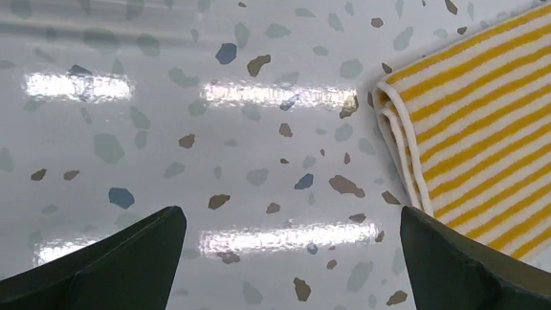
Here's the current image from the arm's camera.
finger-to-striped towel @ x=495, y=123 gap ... 8.9 inches
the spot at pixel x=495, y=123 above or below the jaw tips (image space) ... above
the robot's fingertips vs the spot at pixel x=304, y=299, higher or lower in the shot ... higher
